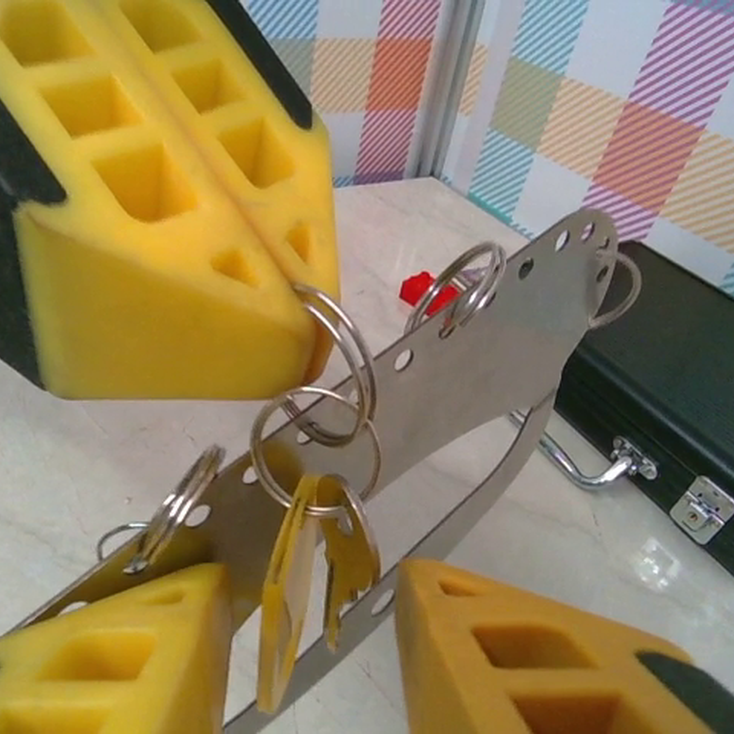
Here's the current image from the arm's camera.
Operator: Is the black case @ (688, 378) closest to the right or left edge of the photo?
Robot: right
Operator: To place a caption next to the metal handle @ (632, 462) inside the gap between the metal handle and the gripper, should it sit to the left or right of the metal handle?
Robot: left
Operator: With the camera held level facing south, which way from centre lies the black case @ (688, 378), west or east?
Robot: west
